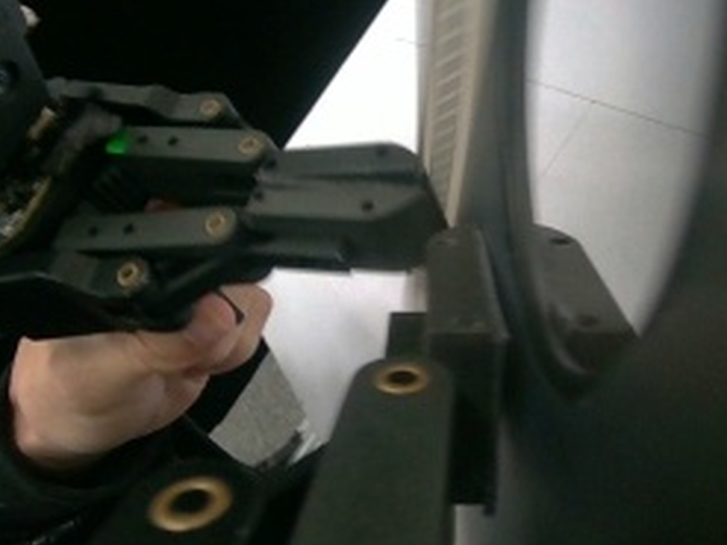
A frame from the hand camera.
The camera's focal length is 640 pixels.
> I need to know: is pixel x=198, y=349 nearer the camera than pixel x=104, y=422 is?
yep
> I need to know: is pixel x=607, y=89 nearer the camera than pixel x=257, y=254 is?
nope
> I need to know: is pixel x=643, y=145 nearer the camera than pixel x=563, y=69 is?
yep
> From this vantage point, how far off is pixel x=387, y=278? Give it in millimetres. A rough figure will do.
330 millimeters
